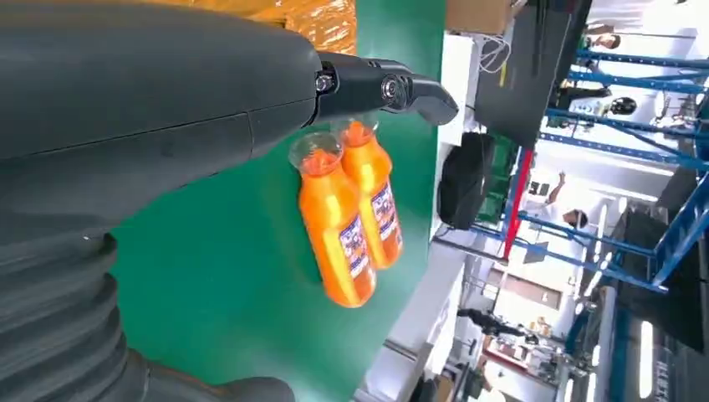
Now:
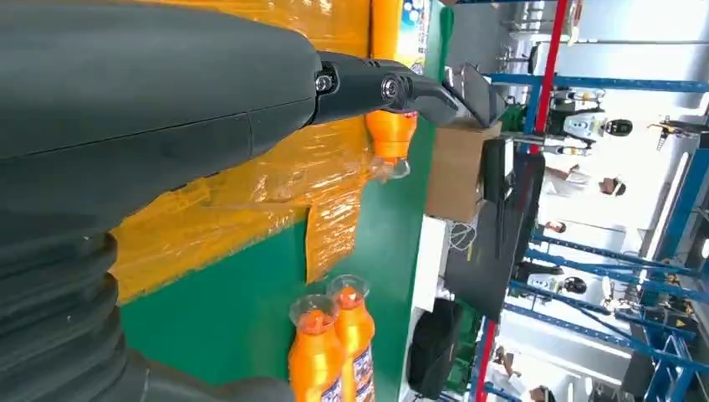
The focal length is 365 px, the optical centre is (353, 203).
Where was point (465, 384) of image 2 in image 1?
[499, 215]
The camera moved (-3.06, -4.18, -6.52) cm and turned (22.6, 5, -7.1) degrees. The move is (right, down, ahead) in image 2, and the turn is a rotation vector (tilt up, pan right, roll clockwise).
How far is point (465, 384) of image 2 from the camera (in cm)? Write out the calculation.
Same point in image 1: (499, 215)
Lens distortion: small
With the camera's turn undone = (499, 215) rotated by (-22.6, -5, 7.1) degrees = (464, 384)
Disparity in x = 464 - 465 = -1 px, too small to triangulate
Depth by eye ≈ 251.2 cm
